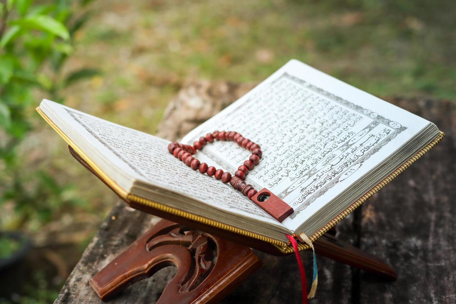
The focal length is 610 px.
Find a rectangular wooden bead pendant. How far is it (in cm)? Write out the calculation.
Location: (272, 204)
Opposite edges: (255, 194), (289, 215)
Span in pixels = sqrt((289 - 255)**2 + (215 - 194)**2) = 40 px
Actual span ~ 3.5 cm
Distance = focal length * actual span / span in pixels = 610 * 3.5 / 40 = 53.4 cm
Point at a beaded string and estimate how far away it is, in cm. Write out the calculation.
Location: (211, 170)
Opposite edges: (169, 143), (252, 168)
Span in pixels = sqrt((252 - 169)**2 + (168 - 143)**2) = 87 px
Actual span ~ 8.3 cm
Distance = focal length * actual span / span in pixels = 610 * 8.3 / 87 = 58.2 cm
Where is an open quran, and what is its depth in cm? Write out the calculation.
Location: (294, 161)
Opposite edges: (89, 166), (442, 136)
Span in pixels = sqrt((442 - 89)**2 + (166 - 136)**2) = 354 px
Actual span ~ 31.8 cm
Distance = focal length * actual span / span in pixels = 610 * 31.8 / 354 = 54.8 cm
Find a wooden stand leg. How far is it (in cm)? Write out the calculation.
Location: (352, 256)
Opposite edges: (315, 241), (397, 275)
Span in pixels = sqrt((397 - 315)**2 + (275 - 241)**2) = 89 px
Actual span ~ 8.4 cm
Distance = focal length * actual span / span in pixels = 610 * 8.4 / 89 = 57.6 cm
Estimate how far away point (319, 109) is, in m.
0.607
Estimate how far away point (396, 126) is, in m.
0.551
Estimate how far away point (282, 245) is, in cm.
50.0
